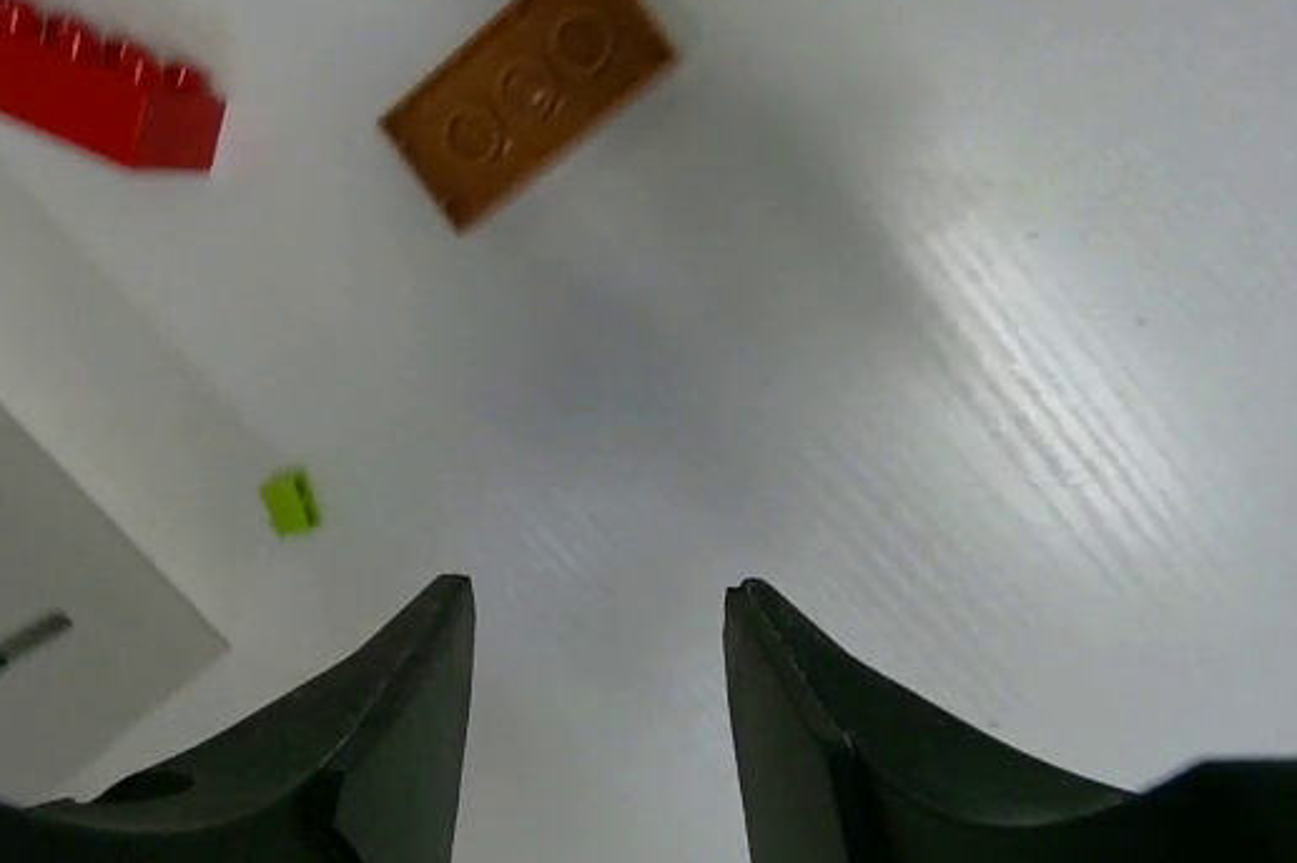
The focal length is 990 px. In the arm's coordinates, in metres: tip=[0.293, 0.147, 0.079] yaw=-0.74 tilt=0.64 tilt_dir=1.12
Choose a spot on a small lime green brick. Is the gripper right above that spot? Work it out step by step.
Small lime green brick: at (287, 490)
Spot straight below the gripper: (685, 448)
Gap right in the image ≈ -0.105 m
Gap up in the image ≈ -0.014 m
Image right, in the arm's axes = (cos(yaw), sin(yaw)) = (cos(-0.74), sin(-0.74)) = (0.738, -0.674)
Image up, in the arm's axes = (-sin(yaw), cos(yaw)) = (0.674, 0.738)
Move = gap right × image right + gap up × image up = -0.105 × (0.738, -0.674) + (-0.014) × (0.674, 0.738) = (-0.087, 0.060) m
Target = tip + move = (0.293, 0.147) + (-0.087, 0.060) = (0.206, 0.207) m
Length of the move = √((-0.087)² + 0.060²) = 0.106 m
Lined up (within 0.02 m)? 0.106 ≥ 0.02, so no
